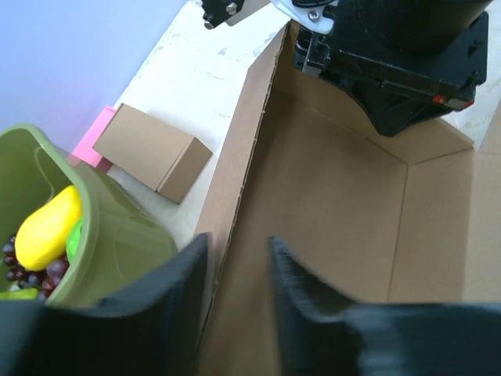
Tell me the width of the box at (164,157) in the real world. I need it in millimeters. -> About 87 mm.
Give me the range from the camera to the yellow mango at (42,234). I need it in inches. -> About 14.2 in.
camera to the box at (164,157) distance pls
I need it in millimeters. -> About 418 mm.
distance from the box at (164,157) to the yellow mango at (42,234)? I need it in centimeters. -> About 17.3 cm.
